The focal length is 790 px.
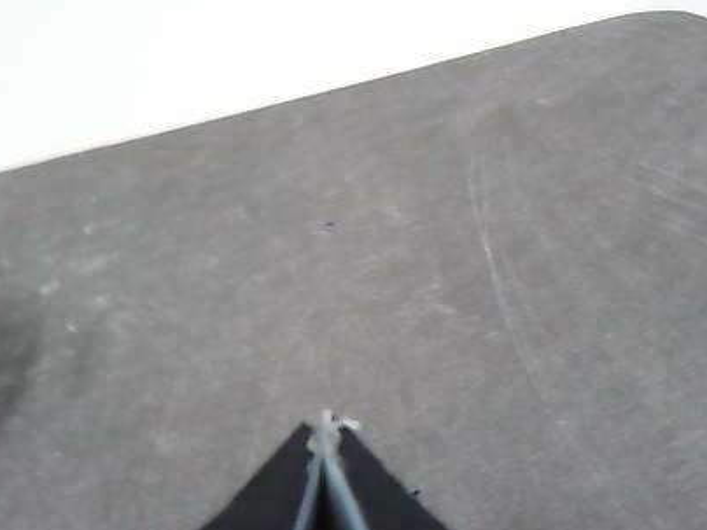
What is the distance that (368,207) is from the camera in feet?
1.689

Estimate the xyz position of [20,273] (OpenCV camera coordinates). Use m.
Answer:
(-0.225, 0.006, 0.529)

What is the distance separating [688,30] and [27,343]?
59.5 centimetres

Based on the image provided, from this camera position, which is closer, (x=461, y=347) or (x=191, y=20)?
(x=461, y=347)

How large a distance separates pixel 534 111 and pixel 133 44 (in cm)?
34.2

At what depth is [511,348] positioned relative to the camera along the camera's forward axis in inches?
14.03

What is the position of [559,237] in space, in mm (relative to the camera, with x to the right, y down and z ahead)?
(112, -15, 433)

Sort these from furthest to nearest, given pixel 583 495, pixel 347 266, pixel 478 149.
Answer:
pixel 478 149 → pixel 347 266 → pixel 583 495

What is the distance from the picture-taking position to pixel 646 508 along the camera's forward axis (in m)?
0.268

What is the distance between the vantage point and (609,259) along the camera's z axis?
0.404 m

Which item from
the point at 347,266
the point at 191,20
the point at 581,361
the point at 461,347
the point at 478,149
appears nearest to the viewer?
the point at 581,361

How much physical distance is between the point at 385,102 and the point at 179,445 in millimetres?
432

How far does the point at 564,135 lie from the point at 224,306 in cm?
26.9

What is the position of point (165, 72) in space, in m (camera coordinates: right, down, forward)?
(-0.166, -0.170, 0.697)

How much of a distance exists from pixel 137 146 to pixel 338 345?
416 millimetres

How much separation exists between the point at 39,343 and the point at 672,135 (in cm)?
41.0

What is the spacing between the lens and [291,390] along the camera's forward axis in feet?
1.187

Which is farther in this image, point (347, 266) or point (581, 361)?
point (347, 266)

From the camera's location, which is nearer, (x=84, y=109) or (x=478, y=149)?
(x=478, y=149)

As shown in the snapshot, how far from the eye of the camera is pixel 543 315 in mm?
374

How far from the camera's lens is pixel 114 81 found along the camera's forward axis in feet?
2.272

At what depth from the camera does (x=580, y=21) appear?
0.748 meters

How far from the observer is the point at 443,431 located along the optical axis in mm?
319
